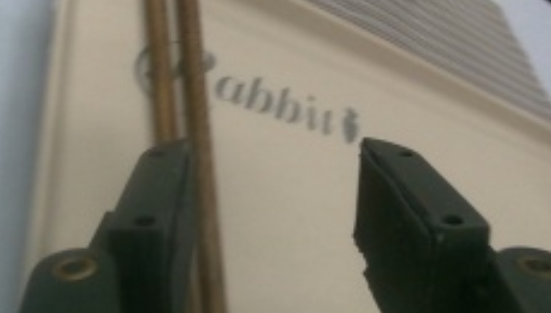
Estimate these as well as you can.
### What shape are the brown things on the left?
Long, thin and straight.

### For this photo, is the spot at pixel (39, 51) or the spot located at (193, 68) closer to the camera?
Pretty sure it's the spot at pixel (39, 51).

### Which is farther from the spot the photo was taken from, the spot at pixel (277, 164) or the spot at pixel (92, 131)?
Probably the spot at pixel (277, 164).

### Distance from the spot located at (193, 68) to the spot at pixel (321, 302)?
roughly 8.5 cm

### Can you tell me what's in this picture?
Two dark gripper fingers are in front of a cream-coloured surface with grey lettering, with two thin brown sticks on the left and a ridged greyish area at the top right.

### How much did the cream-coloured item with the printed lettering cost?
Can't tell from the photo.

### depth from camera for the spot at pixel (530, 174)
About 32.0 cm from the camera.

